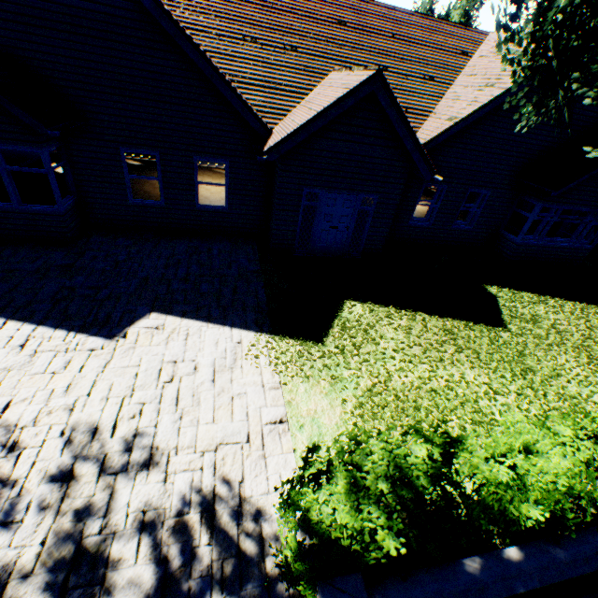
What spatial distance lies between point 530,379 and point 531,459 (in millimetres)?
4327

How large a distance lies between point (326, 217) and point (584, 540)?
8.80m

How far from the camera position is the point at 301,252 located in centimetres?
1048

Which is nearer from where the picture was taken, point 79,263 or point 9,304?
point 9,304

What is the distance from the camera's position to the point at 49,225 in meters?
8.40

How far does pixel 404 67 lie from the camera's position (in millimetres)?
11086

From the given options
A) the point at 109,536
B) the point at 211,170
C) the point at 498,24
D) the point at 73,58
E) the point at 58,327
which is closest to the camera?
the point at 109,536

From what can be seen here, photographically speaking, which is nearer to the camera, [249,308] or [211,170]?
[249,308]

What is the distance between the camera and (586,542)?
11.7 ft

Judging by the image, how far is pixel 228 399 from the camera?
5375 millimetres

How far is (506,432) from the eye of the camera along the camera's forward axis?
151 inches

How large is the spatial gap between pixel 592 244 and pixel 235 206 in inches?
601

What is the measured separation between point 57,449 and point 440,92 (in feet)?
49.0

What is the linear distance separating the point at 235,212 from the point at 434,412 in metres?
8.41

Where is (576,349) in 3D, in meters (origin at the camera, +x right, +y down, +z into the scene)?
(7.67, 1.41, 8.28)

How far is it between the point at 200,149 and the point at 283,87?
11.0 feet

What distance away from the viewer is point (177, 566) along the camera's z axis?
3.48 m

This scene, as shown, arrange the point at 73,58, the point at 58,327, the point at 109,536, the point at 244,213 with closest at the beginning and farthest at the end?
the point at 109,536, the point at 58,327, the point at 73,58, the point at 244,213

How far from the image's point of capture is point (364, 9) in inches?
448

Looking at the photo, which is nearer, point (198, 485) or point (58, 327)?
point (198, 485)

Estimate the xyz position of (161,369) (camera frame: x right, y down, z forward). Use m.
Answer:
(-2.62, 1.34, 5.68)

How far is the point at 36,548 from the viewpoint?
11.2 feet

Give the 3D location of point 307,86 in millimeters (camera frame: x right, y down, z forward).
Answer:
(289, -6909, 9719)
